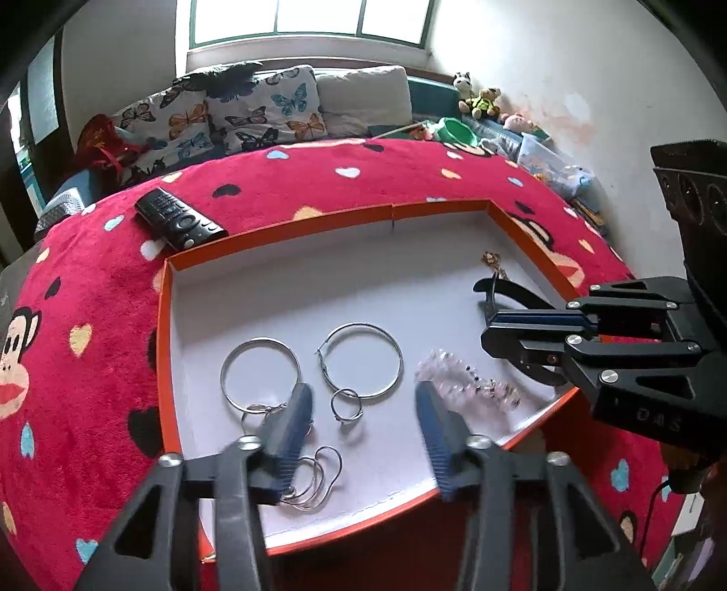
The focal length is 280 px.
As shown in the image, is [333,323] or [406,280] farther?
[406,280]

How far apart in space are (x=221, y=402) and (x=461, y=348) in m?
0.153

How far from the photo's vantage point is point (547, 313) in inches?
4.78

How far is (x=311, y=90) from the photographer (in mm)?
1116

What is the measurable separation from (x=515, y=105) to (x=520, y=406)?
6.947ft

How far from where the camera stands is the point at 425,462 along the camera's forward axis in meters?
0.134

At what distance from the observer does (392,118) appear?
135.2 centimetres

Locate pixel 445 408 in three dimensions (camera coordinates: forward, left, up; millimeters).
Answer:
(97, -30, -34)

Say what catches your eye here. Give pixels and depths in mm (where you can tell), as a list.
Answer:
- shallow box (164,346): 131 mm
- clear bead bracelet (468,380)
- red blanket (91,282)
- black remote (180,219): 204 mm
- small ring (346,406)

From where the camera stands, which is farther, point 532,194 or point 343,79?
point 343,79

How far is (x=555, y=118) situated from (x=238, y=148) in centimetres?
184.3

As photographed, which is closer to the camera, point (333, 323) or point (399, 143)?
point (333, 323)

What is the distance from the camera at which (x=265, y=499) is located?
0.208 feet

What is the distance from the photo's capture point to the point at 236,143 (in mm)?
1059

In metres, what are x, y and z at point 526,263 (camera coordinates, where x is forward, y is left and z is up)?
(0.229, -0.154, 0.049)

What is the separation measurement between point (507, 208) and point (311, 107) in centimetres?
138.7

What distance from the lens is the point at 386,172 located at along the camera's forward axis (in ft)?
1.050

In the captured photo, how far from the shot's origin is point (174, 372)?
5.28 inches
